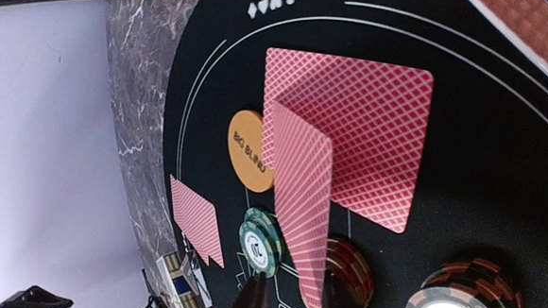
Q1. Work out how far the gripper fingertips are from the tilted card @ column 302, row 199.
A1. 0.055 m

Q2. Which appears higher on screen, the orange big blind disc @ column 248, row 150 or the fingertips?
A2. the orange big blind disc @ column 248, row 150

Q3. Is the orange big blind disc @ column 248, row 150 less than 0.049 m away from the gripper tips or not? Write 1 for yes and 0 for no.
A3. 0

